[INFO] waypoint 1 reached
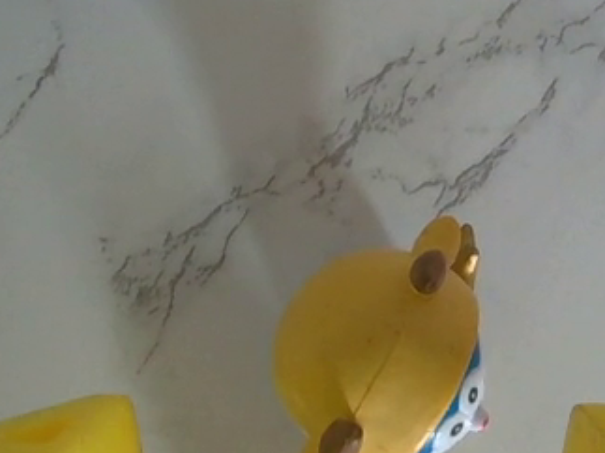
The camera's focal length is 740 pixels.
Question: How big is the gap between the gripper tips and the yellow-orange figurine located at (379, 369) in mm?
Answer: ~14 mm

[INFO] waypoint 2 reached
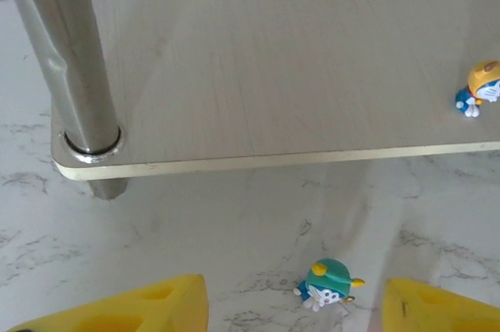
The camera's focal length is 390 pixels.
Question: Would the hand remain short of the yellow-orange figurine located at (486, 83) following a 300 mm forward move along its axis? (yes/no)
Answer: No

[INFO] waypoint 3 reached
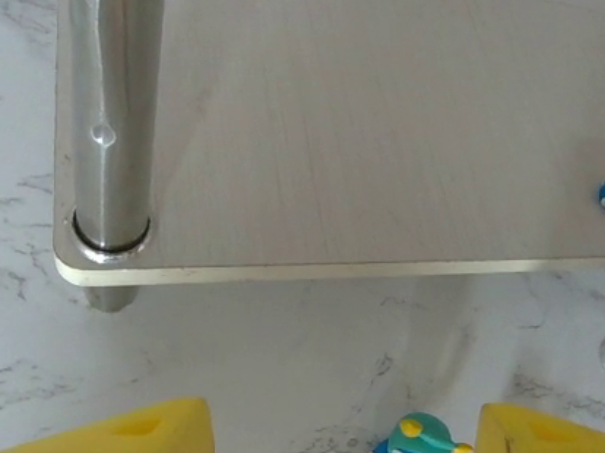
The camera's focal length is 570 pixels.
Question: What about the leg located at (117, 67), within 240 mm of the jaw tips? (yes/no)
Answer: Yes

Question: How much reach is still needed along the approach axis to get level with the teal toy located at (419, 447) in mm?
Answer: ~106 mm

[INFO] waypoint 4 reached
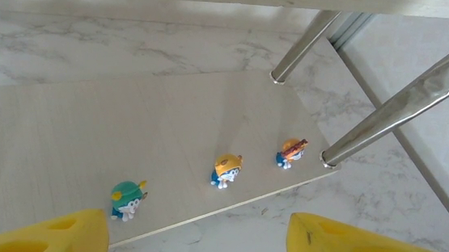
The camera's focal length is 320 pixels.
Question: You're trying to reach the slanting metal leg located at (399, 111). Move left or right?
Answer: Right

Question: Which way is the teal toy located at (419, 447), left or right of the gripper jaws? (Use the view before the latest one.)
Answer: Right

